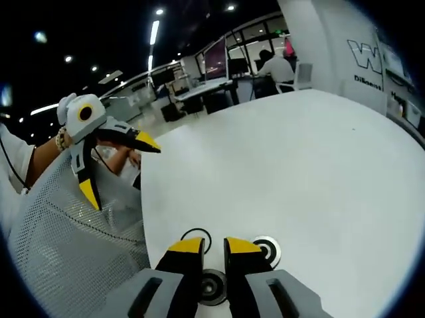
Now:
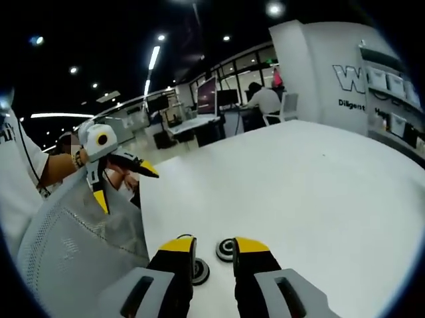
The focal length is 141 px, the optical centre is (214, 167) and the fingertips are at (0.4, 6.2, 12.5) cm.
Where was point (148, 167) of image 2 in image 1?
[146, 140]
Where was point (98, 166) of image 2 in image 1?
[84, 147]
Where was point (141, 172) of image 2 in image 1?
[139, 148]
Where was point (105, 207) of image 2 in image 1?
[94, 202]
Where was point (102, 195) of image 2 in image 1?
[90, 187]
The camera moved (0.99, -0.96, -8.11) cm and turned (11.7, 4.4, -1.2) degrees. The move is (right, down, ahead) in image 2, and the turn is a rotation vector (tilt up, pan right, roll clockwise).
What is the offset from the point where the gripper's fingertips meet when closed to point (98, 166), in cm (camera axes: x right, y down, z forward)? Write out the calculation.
Match in image 1: (84, 147)
Lens distortion: too large to triangulate
Depth by eye ≈ 21.8 cm
Right of the camera ≈ -23.9 cm
Down from the camera ≈ -0.1 cm
Offset = (right, down, depth) - fingertips = (-23.9, -0.1, 21.8) - (0.4, 6.2, 12.5) = (-24.3, -6.3, 9.3) cm
Between the fingers? no
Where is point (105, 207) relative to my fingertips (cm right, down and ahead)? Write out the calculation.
Match in image 1: (94, 202)
Lens distortion: too large to triangulate
Depth by eye ≈ 17.7 cm
Right of the camera ≈ -18.4 cm
Down from the camera ≈ 6.9 cm
Offset = (right, down, depth) - fingertips = (-18.4, 6.9, 17.7) - (0.4, 6.2, 12.5) = (-18.8, 0.7, 5.2) cm
Between the fingers? no
